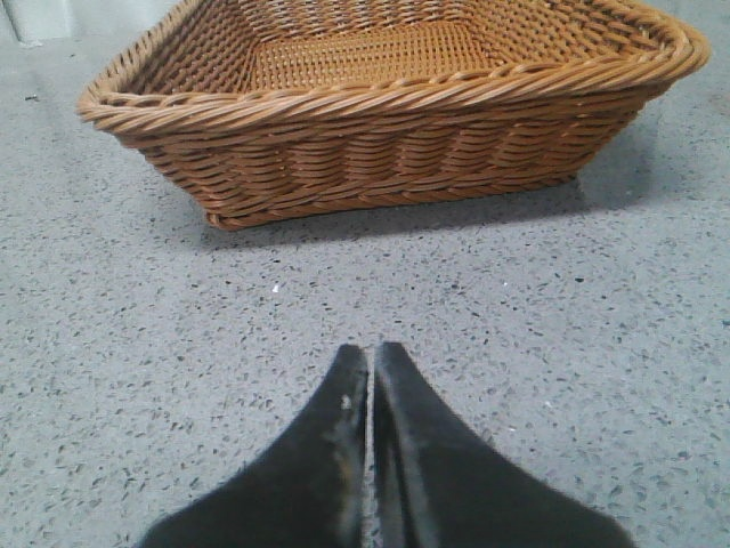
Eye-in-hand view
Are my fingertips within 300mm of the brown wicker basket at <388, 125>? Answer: yes
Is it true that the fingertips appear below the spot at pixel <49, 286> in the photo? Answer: yes
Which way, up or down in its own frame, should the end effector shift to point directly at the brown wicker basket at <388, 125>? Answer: up
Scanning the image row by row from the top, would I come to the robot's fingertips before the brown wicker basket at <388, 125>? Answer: no
